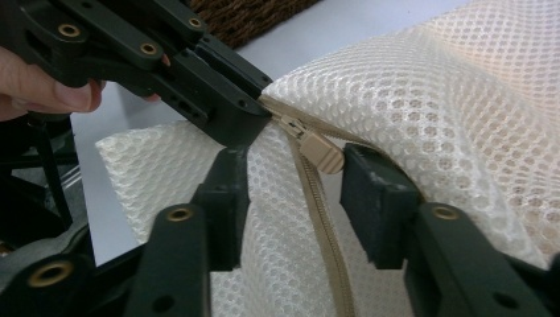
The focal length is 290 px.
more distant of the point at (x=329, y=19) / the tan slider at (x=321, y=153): point at (x=329, y=19)
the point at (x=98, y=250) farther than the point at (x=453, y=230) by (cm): 14.9
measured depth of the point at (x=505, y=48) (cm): 14.7
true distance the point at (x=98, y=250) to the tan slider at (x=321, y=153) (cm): 19.6
